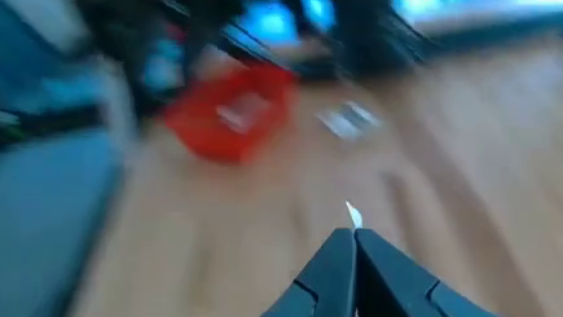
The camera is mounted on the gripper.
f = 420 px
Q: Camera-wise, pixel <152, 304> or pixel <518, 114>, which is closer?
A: pixel <152, 304>
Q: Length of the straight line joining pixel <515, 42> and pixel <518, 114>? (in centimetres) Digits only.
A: 18
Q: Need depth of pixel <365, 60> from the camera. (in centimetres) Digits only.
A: 61
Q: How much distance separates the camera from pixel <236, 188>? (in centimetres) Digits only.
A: 49
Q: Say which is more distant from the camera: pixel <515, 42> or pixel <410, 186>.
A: pixel <515, 42>
